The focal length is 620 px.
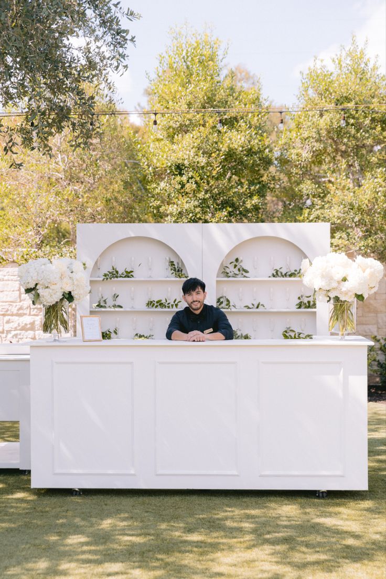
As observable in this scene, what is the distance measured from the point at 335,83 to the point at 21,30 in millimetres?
5223

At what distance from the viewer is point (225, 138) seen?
8.74 metres

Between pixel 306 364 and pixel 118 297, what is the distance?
316 cm

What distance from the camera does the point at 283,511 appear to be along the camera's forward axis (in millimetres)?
3666

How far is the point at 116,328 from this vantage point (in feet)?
22.0

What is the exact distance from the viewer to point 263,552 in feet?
9.96

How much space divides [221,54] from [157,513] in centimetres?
755

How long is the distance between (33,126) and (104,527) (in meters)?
2.83

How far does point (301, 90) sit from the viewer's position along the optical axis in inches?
340

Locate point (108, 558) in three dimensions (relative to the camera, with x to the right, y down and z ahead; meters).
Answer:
(-0.40, 1.28, 2.97)

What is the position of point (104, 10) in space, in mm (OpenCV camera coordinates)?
(-652, -2050, 4578)

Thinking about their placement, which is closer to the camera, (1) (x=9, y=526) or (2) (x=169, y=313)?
(1) (x=9, y=526)

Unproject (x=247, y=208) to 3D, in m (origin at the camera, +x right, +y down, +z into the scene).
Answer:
(0.80, -1.17, 9.05)

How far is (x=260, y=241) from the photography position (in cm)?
674

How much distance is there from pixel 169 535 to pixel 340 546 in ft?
2.86

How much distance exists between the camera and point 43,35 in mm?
4285

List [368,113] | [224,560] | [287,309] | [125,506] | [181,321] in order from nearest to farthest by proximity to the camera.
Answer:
[224,560] → [125,506] → [181,321] → [287,309] → [368,113]

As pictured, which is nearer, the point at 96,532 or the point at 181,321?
the point at 96,532

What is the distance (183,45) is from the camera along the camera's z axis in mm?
9352

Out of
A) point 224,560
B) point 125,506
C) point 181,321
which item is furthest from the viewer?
point 181,321

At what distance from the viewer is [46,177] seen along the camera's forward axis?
866 cm

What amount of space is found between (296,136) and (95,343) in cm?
567

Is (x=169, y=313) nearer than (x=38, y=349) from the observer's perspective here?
No
